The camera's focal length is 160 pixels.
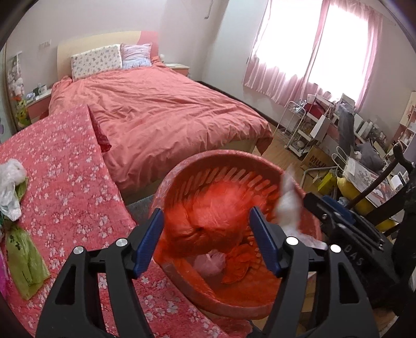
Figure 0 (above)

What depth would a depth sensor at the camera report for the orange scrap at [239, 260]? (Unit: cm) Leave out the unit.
34.1
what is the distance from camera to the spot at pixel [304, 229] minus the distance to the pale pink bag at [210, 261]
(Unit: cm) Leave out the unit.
-11.4
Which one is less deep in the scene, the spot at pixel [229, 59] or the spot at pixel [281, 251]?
spot at pixel [281, 251]
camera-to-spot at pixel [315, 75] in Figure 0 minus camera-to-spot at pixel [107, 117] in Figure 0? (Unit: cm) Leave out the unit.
70.5
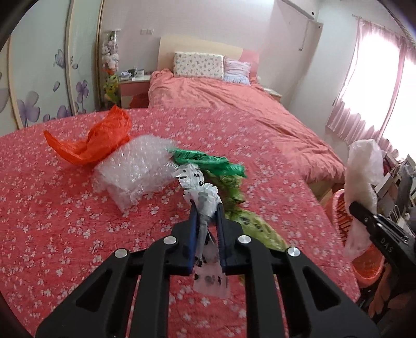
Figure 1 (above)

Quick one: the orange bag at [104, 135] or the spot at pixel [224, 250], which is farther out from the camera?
orange bag at [104, 135]
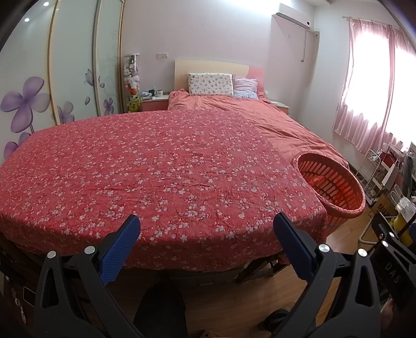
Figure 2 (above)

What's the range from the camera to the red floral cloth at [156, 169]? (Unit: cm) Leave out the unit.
30.4
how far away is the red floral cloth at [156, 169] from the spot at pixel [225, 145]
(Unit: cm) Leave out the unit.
18.9
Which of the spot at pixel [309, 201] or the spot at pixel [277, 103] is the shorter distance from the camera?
spot at pixel [309, 201]
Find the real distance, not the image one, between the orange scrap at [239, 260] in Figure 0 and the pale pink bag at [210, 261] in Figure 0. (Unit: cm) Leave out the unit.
7.1
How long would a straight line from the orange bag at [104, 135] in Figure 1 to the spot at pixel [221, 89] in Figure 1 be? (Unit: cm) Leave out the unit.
161.4
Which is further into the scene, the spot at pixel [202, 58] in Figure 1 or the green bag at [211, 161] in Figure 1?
spot at pixel [202, 58] in Figure 1
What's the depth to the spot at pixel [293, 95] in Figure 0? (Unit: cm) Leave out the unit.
171.0
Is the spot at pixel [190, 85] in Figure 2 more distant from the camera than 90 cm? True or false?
True
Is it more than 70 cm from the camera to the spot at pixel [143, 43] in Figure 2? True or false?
True
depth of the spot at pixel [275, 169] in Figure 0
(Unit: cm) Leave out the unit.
28.9
